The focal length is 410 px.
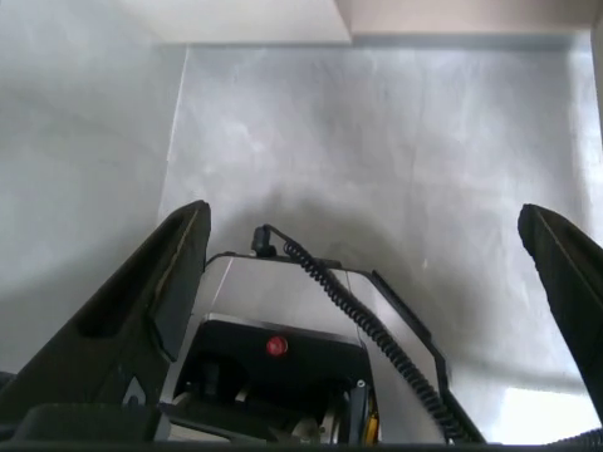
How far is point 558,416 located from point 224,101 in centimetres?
90.6

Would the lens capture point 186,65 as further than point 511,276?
Yes

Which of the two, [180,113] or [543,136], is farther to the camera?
[180,113]

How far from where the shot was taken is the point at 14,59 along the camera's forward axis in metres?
0.642

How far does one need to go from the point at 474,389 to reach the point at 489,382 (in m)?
0.031

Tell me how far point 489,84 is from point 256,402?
26.55 inches

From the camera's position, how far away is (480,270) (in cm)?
70.9

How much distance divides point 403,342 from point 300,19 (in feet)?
1.688

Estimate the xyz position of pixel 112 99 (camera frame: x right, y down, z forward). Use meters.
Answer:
(-0.352, -0.237, 0.799)

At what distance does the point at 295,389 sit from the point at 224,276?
19.2 cm

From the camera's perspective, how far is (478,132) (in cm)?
73.6

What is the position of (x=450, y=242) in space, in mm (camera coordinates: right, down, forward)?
(274, 31, 733)

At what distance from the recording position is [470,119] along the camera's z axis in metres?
0.744

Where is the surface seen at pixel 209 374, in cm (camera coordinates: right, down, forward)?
(-12.9, 21.0, 59.0)

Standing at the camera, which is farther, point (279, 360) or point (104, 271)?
point (104, 271)

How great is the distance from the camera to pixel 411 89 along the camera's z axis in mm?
792

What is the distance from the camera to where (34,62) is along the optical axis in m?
0.667

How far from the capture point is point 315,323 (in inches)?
22.12

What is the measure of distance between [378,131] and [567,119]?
1.109 feet

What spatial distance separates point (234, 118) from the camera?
3.040ft

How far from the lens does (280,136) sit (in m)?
0.883
